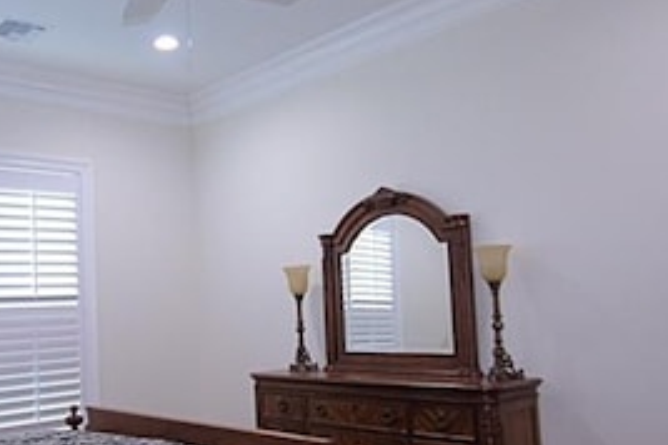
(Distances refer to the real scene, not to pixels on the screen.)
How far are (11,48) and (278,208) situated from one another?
6.21 feet

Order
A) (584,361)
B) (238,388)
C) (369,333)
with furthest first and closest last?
1. (238,388)
2. (369,333)
3. (584,361)

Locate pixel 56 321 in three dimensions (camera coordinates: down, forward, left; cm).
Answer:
(62, 451, 174)

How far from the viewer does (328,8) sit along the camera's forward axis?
4102 millimetres

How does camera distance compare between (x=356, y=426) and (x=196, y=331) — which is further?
(x=196, y=331)

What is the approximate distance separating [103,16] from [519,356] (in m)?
2.67

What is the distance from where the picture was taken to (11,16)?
3.76 meters

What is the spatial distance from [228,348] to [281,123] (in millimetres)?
1561

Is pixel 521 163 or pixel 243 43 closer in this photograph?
pixel 521 163

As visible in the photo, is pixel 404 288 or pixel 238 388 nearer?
pixel 404 288

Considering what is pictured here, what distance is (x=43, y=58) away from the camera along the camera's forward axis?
4.41 m

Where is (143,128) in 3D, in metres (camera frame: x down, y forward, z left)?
(-0.66, 5.25, 1.36)

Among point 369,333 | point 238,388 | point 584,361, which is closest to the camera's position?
point 584,361

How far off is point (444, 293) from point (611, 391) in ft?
2.83

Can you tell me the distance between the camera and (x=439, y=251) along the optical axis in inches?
157

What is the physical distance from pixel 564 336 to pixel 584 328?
0.10 meters

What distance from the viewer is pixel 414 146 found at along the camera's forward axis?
4.18 m

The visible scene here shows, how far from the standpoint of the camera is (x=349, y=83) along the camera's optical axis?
453cm

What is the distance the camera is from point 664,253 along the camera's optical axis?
132 inches

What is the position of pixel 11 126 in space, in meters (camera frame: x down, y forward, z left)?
(-0.61, 4.49, 2.02)

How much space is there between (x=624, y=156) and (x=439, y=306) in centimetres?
108

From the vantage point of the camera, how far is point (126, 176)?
5079mm

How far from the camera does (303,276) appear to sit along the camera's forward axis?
4.43m
